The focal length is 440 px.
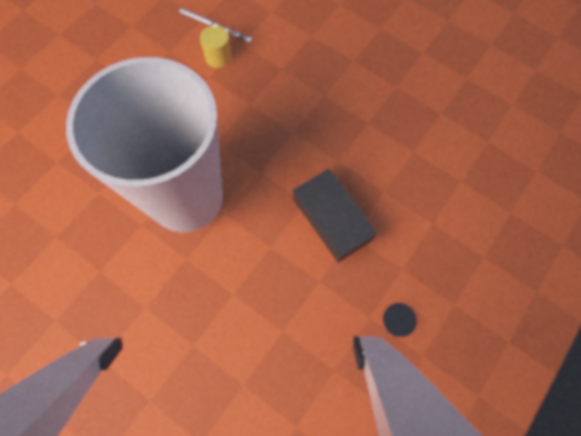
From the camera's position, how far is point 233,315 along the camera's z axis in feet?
0.947

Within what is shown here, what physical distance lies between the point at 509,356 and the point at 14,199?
1.174ft

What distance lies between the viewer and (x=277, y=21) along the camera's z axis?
0.374 m

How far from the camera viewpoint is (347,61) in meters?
0.361

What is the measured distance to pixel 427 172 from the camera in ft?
1.071

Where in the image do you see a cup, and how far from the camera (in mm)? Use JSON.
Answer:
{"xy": [151, 140], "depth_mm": 286}

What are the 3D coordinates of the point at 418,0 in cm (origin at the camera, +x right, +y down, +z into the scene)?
(11.1, -18.7, 38.4)

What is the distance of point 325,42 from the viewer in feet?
1.205

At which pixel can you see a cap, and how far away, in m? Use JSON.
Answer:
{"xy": [215, 46], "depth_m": 0.337}

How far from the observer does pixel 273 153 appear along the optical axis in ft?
1.086

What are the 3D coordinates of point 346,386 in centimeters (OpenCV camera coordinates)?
(3.6, 10.7, 27.3)

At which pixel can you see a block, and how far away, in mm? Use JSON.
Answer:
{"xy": [334, 215], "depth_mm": 294}

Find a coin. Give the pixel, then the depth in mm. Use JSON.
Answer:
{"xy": [399, 319], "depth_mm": 286}

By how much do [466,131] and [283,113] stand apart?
0.142 metres

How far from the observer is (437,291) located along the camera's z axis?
0.968 feet

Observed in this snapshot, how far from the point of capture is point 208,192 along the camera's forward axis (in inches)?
10.29
